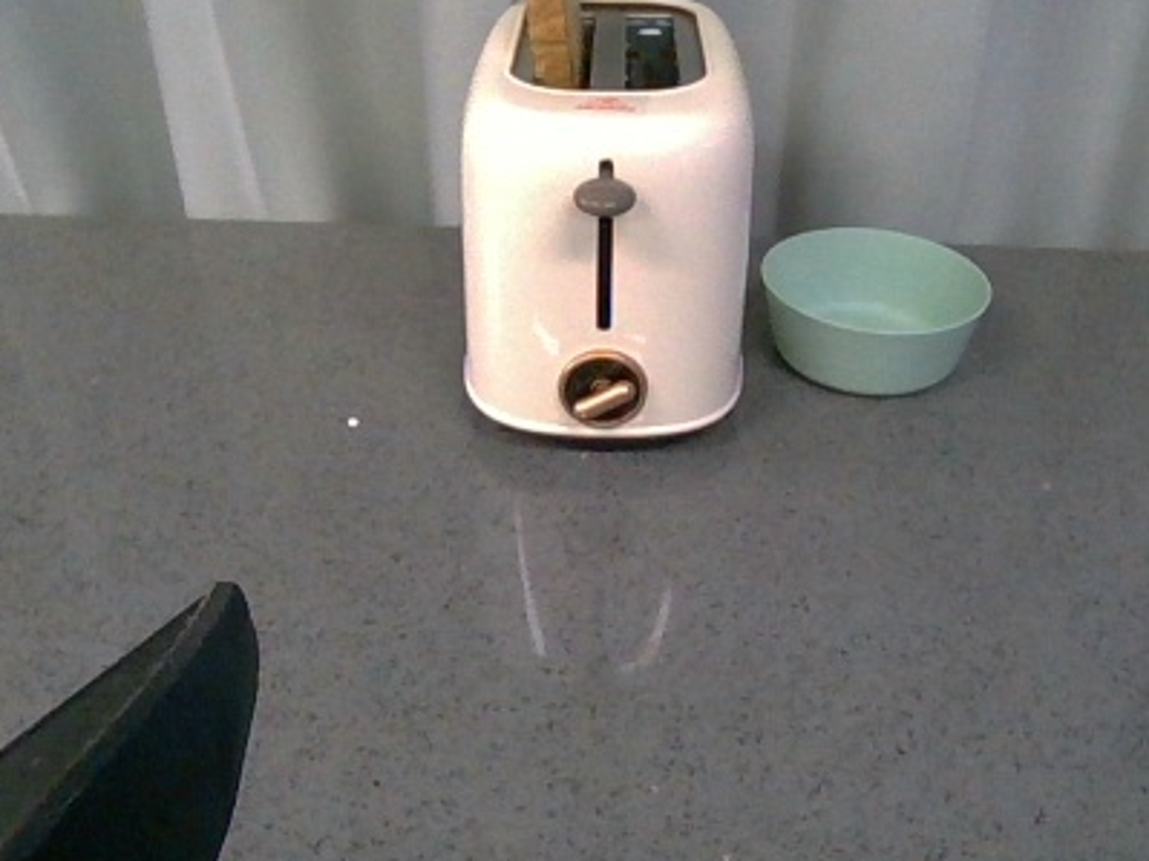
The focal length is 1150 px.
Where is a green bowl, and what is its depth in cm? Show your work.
Pixel: (876, 306)
Edges: (767, 312), (986, 312)
Size in pixels = 986 - 767 = 219 px
Physical size: about 11.6 cm
Depth = focal length * physical size / size in pixels = 1150 * 11.6 / 219 = 60.9 cm
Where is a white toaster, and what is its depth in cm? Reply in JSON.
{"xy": [609, 234], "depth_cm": 46.9}
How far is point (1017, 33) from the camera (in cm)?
68.3
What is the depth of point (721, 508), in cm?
51.2
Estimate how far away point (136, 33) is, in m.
0.713
